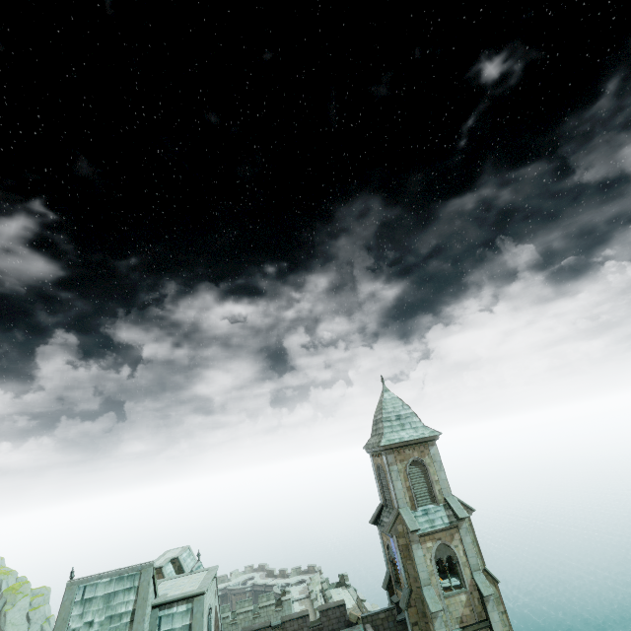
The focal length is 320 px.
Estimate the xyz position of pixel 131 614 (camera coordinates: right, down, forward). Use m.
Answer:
(-12.15, 19.77, 20.84)

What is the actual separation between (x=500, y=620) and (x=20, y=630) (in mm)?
86674

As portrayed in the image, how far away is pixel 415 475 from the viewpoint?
26.9 m

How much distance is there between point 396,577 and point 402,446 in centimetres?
1059

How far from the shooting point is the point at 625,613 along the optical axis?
3049 inches

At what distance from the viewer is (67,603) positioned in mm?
21000

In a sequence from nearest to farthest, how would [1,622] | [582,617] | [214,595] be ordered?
1. [214,595]
2. [1,622]
3. [582,617]

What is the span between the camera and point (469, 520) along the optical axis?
2588 centimetres

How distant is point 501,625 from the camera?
22125 millimetres

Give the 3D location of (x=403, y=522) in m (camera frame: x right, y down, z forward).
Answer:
(6.98, 16.34, 24.95)

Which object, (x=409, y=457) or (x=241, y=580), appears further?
(x=241, y=580)

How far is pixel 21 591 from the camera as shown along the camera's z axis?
6281 centimetres

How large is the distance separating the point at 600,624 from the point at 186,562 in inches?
4006

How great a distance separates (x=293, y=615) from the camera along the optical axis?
26516 millimetres

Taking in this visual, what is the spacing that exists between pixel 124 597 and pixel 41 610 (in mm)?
69740

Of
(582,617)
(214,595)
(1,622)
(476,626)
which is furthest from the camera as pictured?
(582,617)

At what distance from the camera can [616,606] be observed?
261 ft

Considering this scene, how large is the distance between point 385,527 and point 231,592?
6353cm

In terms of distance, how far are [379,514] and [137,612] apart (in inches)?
765

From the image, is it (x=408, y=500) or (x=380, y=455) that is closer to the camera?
(x=408, y=500)

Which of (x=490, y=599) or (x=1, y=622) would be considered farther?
(x=1, y=622)

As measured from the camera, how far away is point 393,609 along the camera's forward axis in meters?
24.5

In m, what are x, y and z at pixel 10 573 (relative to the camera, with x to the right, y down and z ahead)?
(-66.74, 56.39, 69.00)
